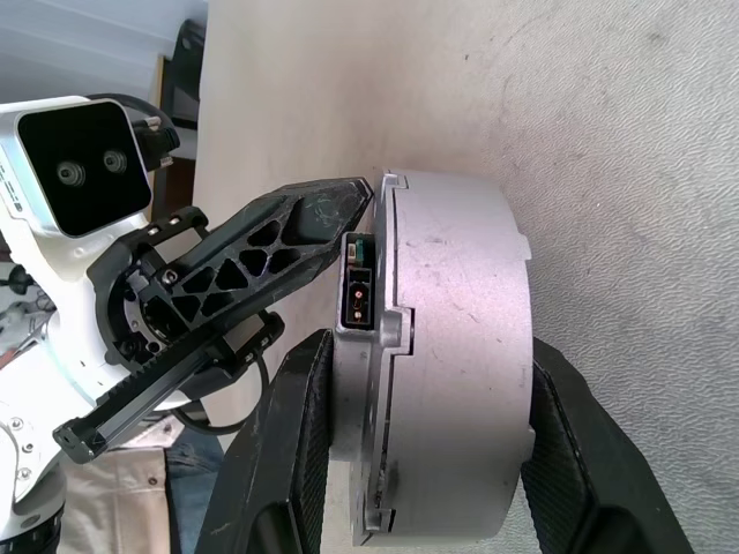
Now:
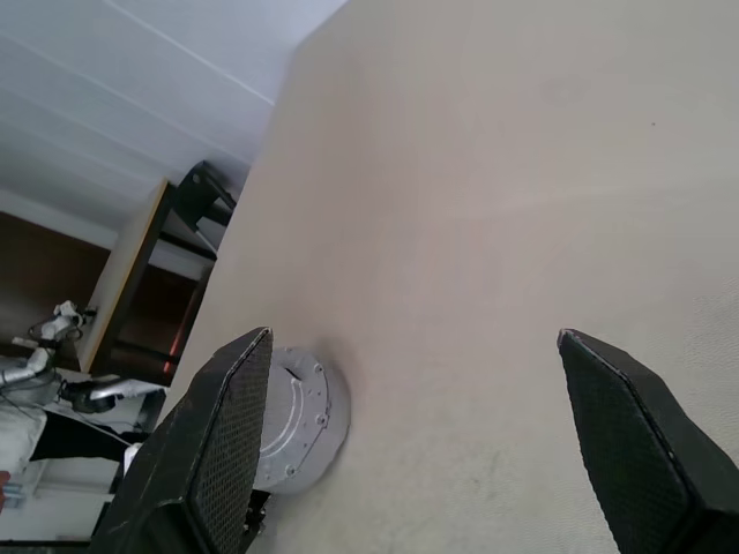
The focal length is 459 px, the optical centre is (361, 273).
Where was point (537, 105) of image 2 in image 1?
out of view
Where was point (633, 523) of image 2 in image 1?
on the gripper
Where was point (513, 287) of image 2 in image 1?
out of view
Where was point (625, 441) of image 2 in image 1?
on the gripper
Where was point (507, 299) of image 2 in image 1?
out of view
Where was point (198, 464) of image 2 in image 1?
on the gripper
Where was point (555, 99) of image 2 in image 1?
out of view
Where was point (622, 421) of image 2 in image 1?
on the gripper
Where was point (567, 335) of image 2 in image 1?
on the gripper
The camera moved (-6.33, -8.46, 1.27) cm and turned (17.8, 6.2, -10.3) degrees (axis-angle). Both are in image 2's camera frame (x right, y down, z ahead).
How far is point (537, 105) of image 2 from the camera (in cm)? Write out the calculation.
Match in image 1: out of view, so can't triangulate
Depth by eye: about 29.5 cm
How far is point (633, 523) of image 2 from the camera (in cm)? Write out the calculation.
Match in image 1: it moves with the camera, so can't triangulate
Depth by eye: about 7.2 cm
